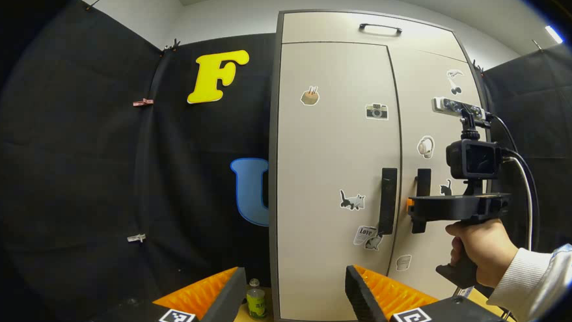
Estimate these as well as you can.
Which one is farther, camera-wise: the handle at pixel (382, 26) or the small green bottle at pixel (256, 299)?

The small green bottle

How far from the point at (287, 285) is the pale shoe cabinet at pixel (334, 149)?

14.5 inches

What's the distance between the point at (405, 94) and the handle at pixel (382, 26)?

9.6 inches

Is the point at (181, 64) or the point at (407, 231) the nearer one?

The point at (407, 231)

